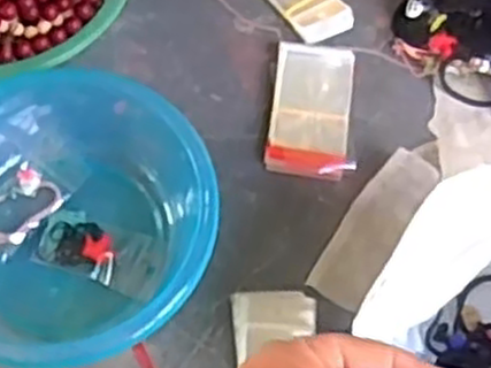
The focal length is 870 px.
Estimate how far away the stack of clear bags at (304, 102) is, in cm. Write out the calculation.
Endpoints: (310, 45), (310, 177)
Physical size: about 11.1 cm
Size in the image = 177 - 45 = 132 px
Distance from the camera = focal length * physical size / size in the image = 870 * 11.1 / 132 = 73.2 cm
